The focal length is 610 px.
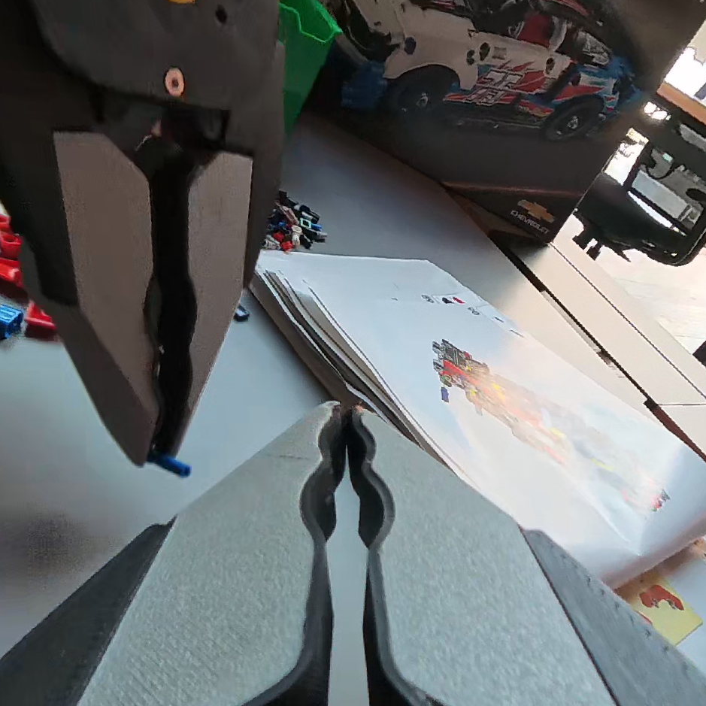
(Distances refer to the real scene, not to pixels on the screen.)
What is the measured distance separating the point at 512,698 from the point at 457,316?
0.384m

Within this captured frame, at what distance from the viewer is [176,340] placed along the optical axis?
19.8 cm

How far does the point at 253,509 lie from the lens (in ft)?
0.317

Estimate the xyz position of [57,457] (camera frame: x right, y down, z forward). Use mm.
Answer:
(-108, 41, 217)

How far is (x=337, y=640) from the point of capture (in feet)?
0.662

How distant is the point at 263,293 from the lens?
35.6 centimetres

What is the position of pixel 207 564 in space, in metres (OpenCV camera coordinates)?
(-0.021, 0.031, 0.083)

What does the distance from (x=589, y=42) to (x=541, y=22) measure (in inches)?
1.85

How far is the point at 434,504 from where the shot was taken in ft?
0.323

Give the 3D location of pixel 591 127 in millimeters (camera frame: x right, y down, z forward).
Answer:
(232, -205, 647)

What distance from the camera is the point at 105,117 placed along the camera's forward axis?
0.164 m

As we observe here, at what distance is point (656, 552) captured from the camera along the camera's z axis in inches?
11.01

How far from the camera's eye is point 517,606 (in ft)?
0.251

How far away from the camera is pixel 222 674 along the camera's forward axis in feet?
0.215
